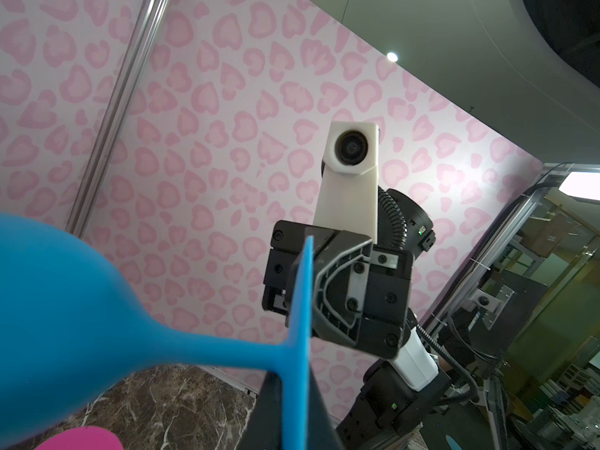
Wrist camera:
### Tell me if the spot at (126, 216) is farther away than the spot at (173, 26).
Yes.

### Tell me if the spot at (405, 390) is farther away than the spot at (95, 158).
No.

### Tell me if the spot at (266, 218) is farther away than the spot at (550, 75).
No.

